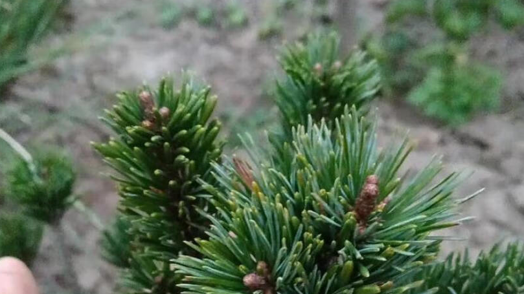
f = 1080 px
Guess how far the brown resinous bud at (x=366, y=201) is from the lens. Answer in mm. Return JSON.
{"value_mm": 266}
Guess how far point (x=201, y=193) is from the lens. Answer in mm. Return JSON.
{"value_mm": 319}
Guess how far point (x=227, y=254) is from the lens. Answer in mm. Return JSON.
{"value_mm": 280}
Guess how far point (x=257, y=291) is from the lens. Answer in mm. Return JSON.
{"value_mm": 275}
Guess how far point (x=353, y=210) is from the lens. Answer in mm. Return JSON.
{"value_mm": 269}
